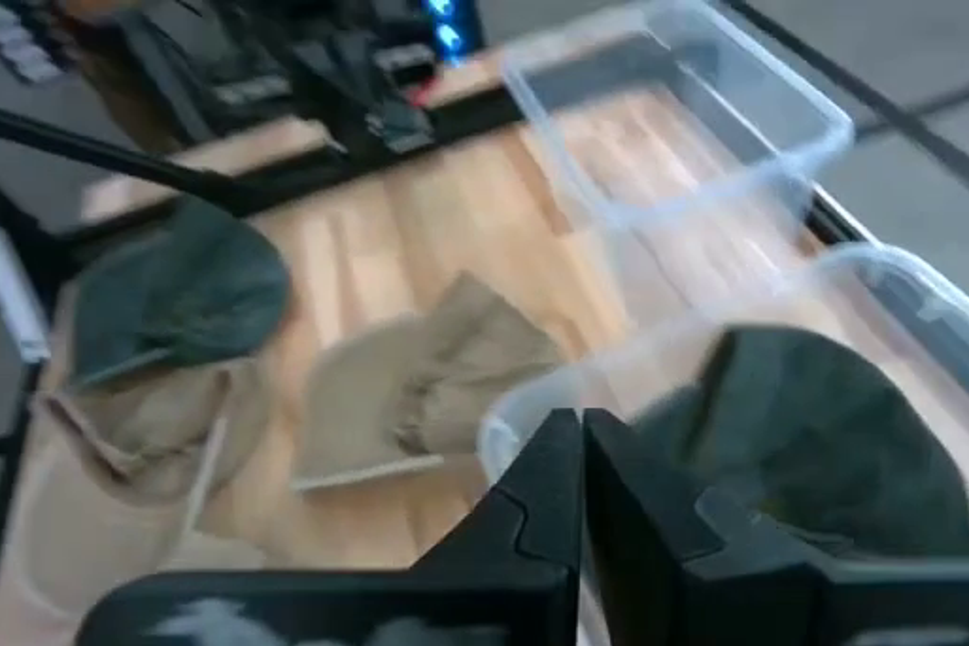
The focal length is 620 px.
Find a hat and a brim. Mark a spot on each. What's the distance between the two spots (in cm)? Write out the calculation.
Hat: at (180, 305), depth ≈ 57.8 cm
Brim: at (352, 452), depth ≈ 48.7 cm
Offset in the image plane ≈ 22.5 cm
Depth offset = 57.8 − 48.7 = 9.1 cm
Straight-line distance = √(offset in the image plane² + depth offset²) = √(22.5² + 9.1²) = 24.3 cm
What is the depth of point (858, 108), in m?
1.948
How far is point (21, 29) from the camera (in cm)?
136.4
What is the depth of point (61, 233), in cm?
68.7
